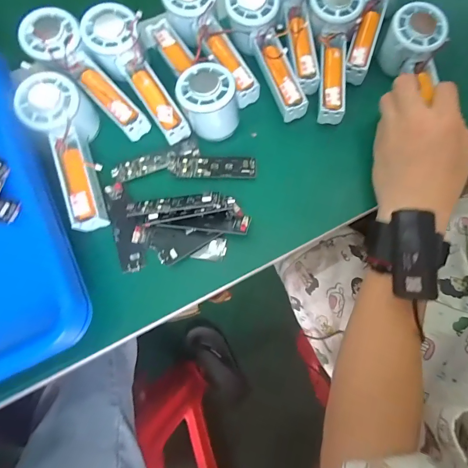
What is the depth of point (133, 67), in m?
0.341
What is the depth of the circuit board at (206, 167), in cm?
35.9
